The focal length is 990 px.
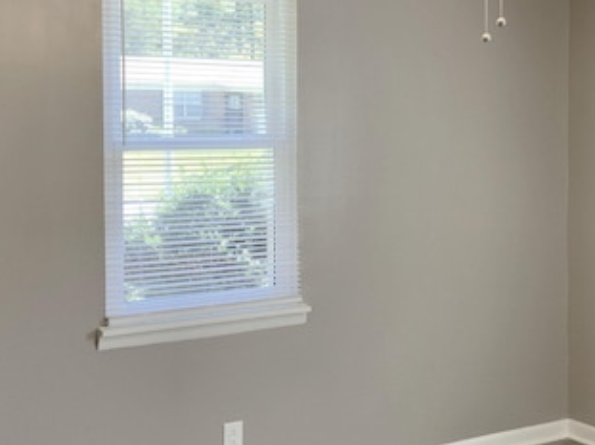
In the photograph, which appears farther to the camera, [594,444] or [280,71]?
[594,444]

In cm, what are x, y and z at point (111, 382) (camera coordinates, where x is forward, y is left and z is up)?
(371, 66, -58)

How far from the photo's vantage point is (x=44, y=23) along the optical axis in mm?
3487

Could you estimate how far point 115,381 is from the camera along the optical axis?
3.72m

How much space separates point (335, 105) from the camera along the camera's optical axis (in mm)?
4053

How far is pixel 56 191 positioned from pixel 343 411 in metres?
1.51

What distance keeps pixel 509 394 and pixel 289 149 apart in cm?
164

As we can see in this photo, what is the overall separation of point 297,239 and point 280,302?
0.86 ft

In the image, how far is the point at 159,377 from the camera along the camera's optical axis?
3.79 metres

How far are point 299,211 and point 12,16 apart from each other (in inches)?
51.7

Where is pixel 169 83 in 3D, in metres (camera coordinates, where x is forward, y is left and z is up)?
(3.71, 0.47, 0.52)

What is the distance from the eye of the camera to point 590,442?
15.3 feet

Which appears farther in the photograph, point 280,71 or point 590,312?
point 590,312

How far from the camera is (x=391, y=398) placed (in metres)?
4.31

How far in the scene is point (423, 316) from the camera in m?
4.36

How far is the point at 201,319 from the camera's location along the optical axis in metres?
3.82

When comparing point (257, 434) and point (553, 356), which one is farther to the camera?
point (553, 356)

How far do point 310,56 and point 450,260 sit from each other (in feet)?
3.75

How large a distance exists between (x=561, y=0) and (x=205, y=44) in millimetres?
1862

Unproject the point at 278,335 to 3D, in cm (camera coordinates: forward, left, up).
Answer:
(402, 7, -45)

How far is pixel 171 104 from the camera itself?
12.2 feet
